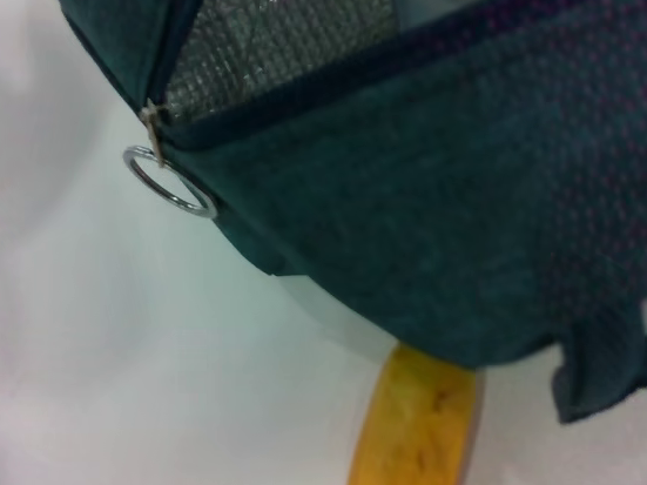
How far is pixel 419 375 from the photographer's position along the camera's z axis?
236 millimetres

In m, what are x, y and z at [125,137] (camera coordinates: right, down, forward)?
(-0.084, -0.044, 0.302)

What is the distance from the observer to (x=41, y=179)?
0.303 m

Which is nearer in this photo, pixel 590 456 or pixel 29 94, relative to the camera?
pixel 590 456

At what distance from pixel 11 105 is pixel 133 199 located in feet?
0.235

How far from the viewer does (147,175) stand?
0.295 metres

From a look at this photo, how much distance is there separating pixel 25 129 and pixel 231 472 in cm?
16.8

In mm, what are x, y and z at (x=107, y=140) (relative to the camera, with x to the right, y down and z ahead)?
(-91, -43, 303)

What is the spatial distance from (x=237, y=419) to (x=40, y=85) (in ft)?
0.550

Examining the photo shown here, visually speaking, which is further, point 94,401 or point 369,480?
point 94,401

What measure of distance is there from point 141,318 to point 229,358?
3.9 centimetres

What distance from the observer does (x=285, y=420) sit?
0.269 m

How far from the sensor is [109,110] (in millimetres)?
305

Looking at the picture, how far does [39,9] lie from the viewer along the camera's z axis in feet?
1.049

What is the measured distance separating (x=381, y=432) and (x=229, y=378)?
0.071m

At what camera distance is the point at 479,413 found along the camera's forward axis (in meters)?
0.260

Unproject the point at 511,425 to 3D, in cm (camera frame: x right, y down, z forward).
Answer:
(6.8, 6.6, 25.9)

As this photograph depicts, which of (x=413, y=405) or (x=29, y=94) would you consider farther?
(x=29, y=94)

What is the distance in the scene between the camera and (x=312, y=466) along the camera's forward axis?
264mm

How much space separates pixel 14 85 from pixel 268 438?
187 mm

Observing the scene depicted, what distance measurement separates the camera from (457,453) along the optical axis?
0.230m
